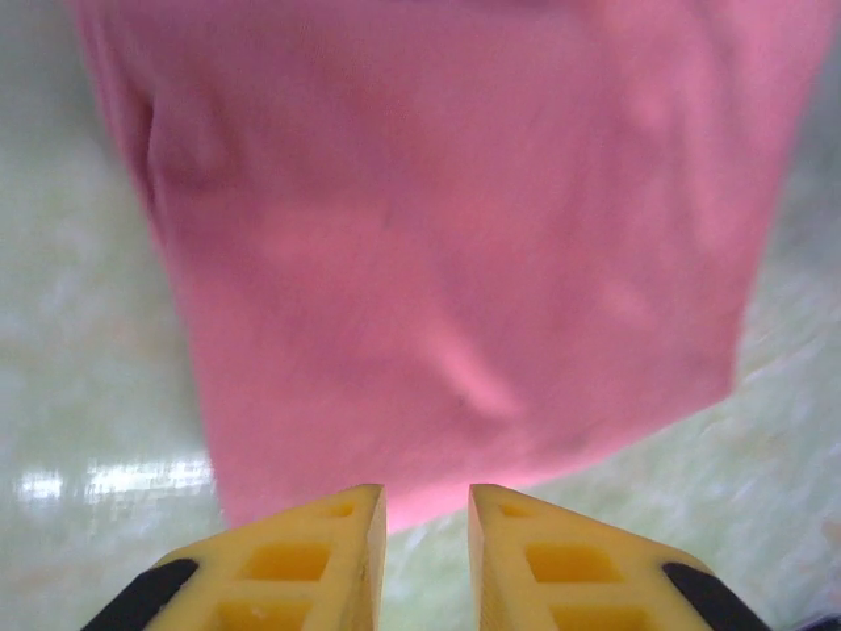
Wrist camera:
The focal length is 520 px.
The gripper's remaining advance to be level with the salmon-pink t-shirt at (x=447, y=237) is 12.4 cm.
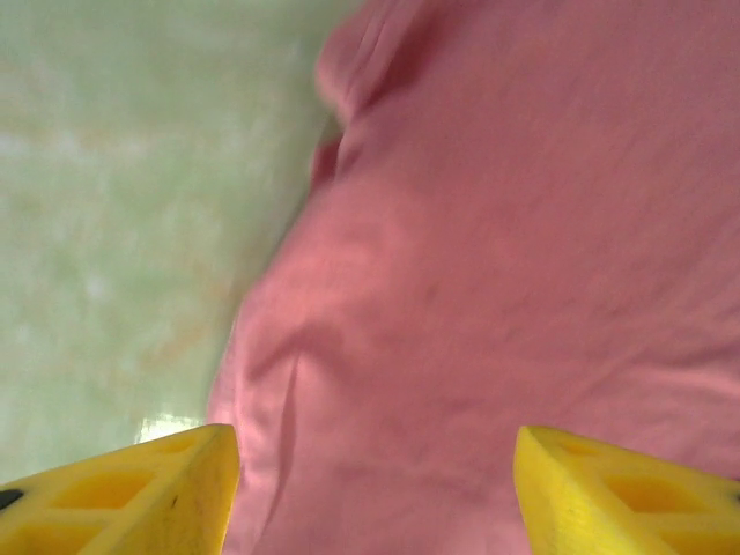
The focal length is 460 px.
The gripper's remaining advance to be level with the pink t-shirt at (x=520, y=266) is 13.2 cm.
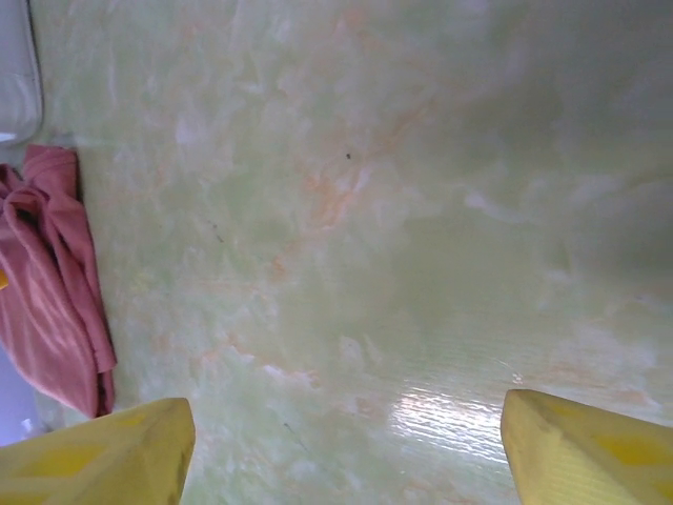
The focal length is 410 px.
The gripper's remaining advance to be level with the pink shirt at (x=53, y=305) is 24.5 cm.
